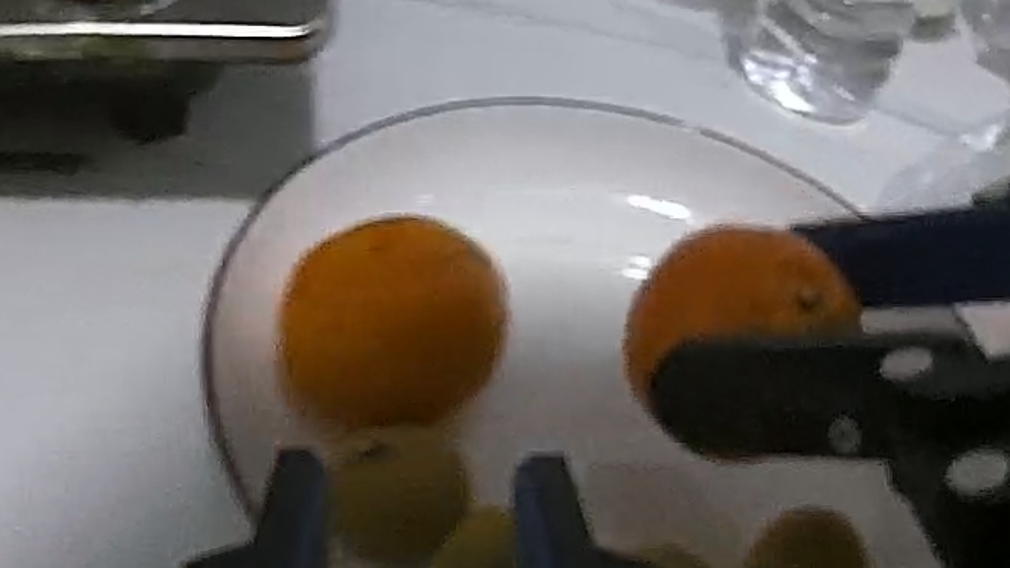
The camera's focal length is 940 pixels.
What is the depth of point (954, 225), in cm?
15.1
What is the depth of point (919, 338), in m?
0.116
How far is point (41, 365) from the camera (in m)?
0.203
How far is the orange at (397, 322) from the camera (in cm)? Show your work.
Actual size: about 4.3 cm
Opposite edges: (280, 327), (506, 318)
Size in the image = sqrt((506 - 280)^2 + (327 - 318)^2) = 226 px
Distance from the camera = focal length * actual size / size in the image = 940 * 4.3 / 226 = 17.9 cm
